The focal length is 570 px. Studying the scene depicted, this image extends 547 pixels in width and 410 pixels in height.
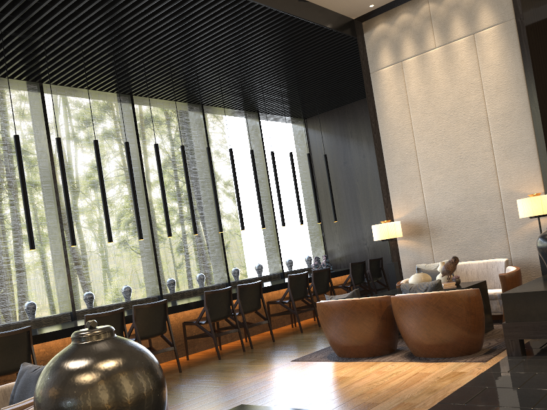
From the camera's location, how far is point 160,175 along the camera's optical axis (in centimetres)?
761

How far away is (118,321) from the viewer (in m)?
5.80

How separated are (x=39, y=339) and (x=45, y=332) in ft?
0.50

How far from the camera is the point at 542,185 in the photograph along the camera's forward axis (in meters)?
6.60

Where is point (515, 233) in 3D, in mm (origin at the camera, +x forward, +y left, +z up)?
(6798, -2851, -343)

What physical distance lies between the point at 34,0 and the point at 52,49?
1233 millimetres

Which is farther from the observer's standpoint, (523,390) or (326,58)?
(326,58)

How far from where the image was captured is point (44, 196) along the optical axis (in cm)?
785

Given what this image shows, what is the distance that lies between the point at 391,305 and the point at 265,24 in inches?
149

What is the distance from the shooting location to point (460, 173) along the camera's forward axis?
7212 millimetres

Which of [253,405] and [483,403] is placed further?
[483,403]

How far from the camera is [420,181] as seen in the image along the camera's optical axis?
24.8 ft

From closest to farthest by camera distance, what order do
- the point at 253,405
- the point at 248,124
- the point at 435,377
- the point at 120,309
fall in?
1. the point at 253,405
2. the point at 435,377
3. the point at 120,309
4. the point at 248,124

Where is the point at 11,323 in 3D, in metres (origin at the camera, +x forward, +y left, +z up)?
(6.94, 3.27, -1.48)

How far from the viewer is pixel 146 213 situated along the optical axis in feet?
29.0

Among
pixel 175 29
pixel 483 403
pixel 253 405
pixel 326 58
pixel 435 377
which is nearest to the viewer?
pixel 253 405

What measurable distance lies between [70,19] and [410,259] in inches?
199

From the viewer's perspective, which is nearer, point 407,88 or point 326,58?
point 407,88

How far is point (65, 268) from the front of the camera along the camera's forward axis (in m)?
7.59

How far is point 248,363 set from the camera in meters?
6.09

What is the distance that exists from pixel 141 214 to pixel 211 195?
1501 millimetres

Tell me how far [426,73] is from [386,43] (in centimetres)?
74

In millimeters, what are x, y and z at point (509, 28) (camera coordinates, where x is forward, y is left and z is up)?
(6813, -2720, 2022)
